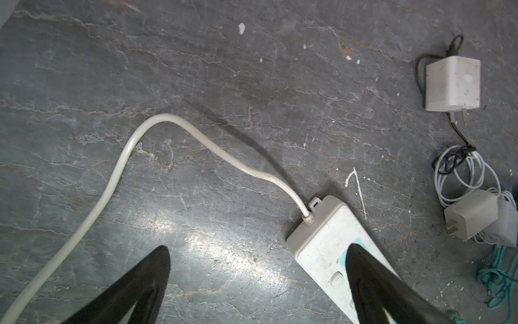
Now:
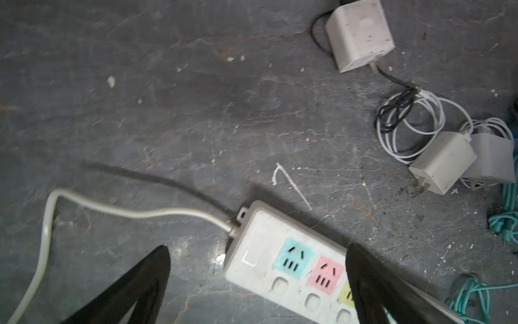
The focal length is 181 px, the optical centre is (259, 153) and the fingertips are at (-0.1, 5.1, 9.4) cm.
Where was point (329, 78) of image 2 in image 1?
[414, 111]
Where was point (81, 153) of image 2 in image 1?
[188, 87]
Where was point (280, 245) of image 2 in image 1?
[349, 243]
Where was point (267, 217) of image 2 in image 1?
[348, 214]
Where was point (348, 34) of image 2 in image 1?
[454, 82]
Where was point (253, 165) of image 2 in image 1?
[335, 161]
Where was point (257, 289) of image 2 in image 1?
[319, 277]
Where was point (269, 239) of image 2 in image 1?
[343, 234]
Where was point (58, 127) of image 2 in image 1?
[173, 50]
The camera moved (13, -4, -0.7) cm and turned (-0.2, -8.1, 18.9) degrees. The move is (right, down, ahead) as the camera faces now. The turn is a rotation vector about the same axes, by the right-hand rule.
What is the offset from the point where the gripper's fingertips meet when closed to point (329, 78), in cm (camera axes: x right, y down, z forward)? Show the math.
In image 1: (414, 111)
Lens distortion: small
With the camera's turn undone = (414, 111) rotated by (0.2, 8.1, -18.9) degrees = (438, 45)
Disparity in x = 438 - 329 = 109 px
Pixels from centre = 438 - 259 = 179 px
Depth = (focal length * move right - pixels from centre * move ahead) / disparity = (181 * 13 - 179 * (-0.7)) / 109 = (2353 - (-125.3)) / 109 = 2478.3 / 109 = 22.7 cm
Right of the camera ≈ 8.9 cm
Down from the camera ≈ -8.8 cm
Offset = (right, down, depth) - fingertips = (8.9, -8.8, 22.7) - (-0.1, 5.1, 9.4) = (9.0, -13.9, 13.3) cm
Between the fingers? no
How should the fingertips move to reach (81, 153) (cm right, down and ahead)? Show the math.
In image 1: (188, 87)
Lens distortion: small
With the camera's turn undone = (188, 87) rotated by (0.2, 8.1, -18.9) degrees = (199, 111)
Disparity in x = 199 - 81 = 118 px
Pixels from centre = 199 - 259 = -60 px
Depth = (focal length * move right - pixels from centre * move ahead) / disparity = (181 * 13 - (-60) * (-0.7)) / 118 = (2353 - 42) / 118 = 2311 / 118 = 19.6 cm
Right of the camera = (x - centre x) * depth / focal length = (81 - 259) * 19.6 / 181 = -19.3 cm
Down from the camera = (y - centre y) * depth / focal length = (153 - 153) * 19.6 / 181 = 0.0 cm
Offset = (right, down, depth) - fingertips = (-19.3, 0.0, 19.6) - (-0.1, 5.1, 9.4) = (-19.2, -5.1, 10.2) cm
Between the fingers? no
